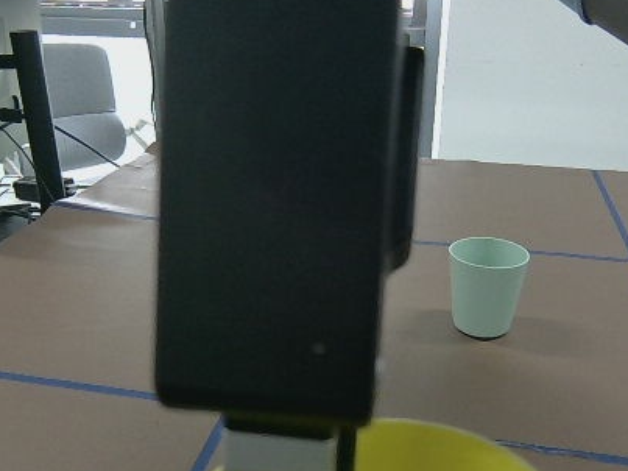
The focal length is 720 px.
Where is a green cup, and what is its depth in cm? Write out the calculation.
Position in the image: (488, 267)
Endpoints: (489, 237), (489, 337)
Apparent size = 337 - 237 = 100 px
True size ≈ 10.4 cm
Depth = focal length · true size / apparent size = 720 · 10.4 / 100 = 74.9 cm
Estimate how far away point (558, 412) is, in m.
0.617
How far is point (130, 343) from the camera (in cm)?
70.8
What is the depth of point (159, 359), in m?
0.098
